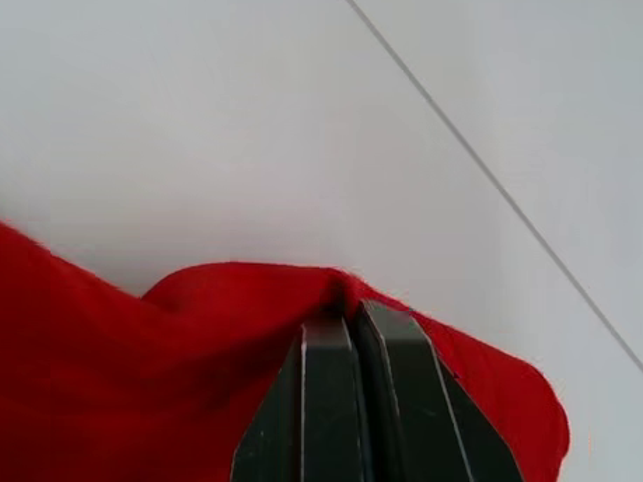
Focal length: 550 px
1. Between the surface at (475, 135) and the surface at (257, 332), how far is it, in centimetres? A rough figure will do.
The distance from the surface at (257, 332) to the surface at (475, 135) is 13 cm.
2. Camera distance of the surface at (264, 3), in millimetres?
From the lens, the surface at (264, 3) is about 168 mm away.
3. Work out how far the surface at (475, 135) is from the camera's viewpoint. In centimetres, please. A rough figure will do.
From the lens, the surface at (475, 135) is about 20 cm away.
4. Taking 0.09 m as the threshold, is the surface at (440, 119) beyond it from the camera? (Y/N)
Y
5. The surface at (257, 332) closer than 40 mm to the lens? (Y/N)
N
